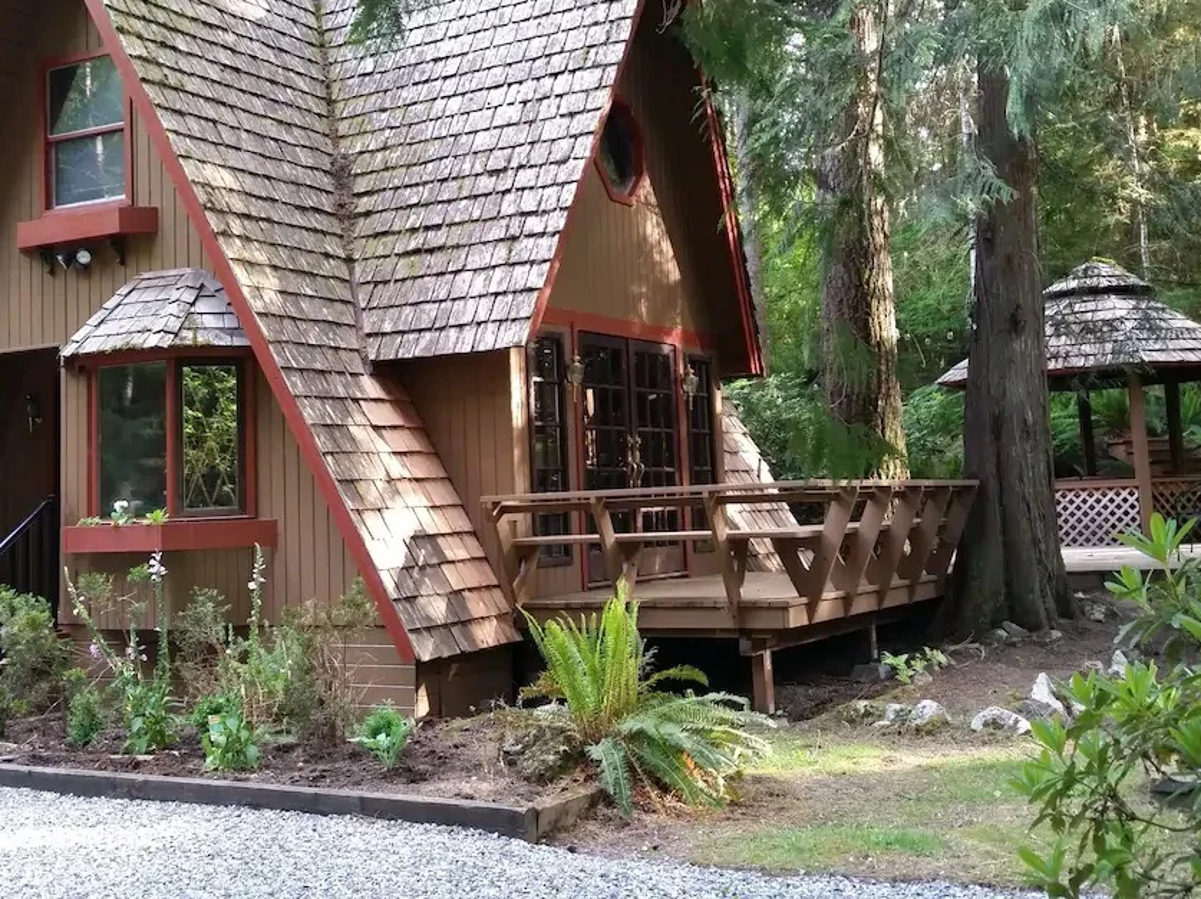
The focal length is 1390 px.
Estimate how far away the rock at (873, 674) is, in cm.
984.4
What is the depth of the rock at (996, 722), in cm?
800.0
